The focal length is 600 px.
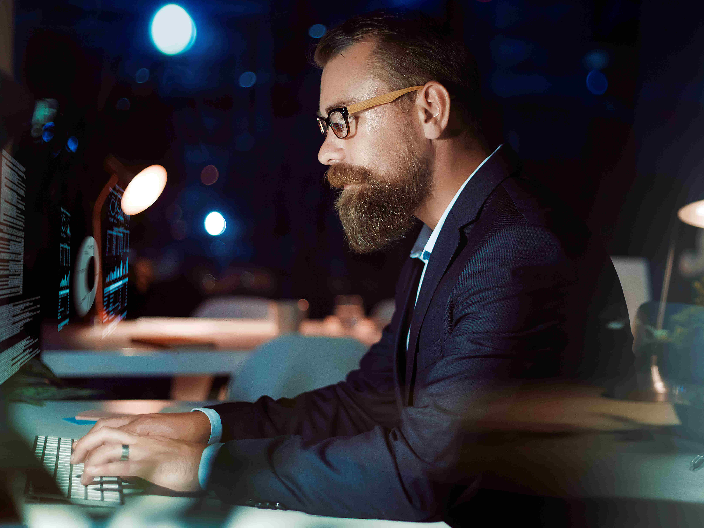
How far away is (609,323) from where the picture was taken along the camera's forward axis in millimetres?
874

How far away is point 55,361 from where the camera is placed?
1.34 metres

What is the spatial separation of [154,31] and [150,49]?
37mm

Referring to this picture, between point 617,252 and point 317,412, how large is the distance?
1.40 meters

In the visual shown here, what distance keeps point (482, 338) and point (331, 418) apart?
0.42m

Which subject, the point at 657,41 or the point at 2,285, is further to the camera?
the point at 657,41

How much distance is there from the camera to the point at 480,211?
34.6 inches

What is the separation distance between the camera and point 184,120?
1303 millimetres

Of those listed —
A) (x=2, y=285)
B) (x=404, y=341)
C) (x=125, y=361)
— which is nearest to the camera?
(x=2, y=285)

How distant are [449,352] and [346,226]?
0.37 m

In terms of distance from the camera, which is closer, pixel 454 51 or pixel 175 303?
pixel 454 51

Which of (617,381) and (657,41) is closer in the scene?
(617,381)

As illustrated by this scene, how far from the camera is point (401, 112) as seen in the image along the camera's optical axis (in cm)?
95

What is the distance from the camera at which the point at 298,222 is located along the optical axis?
1.42 m

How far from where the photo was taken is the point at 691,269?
188 centimetres

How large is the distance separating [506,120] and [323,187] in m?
0.49

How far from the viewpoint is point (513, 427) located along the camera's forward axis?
863 mm

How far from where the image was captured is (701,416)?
110cm

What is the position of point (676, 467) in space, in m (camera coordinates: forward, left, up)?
(1.10, -0.62, -0.39)

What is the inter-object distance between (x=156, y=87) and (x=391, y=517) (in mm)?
999

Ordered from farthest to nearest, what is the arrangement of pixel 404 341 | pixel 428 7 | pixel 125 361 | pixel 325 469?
pixel 125 361 > pixel 428 7 > pixel 404 341 > pixel 325 469

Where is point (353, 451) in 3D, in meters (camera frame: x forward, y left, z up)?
(0.72, 0.00, -0.22)

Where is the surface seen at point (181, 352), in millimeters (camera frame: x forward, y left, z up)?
(1734, 478, -251)
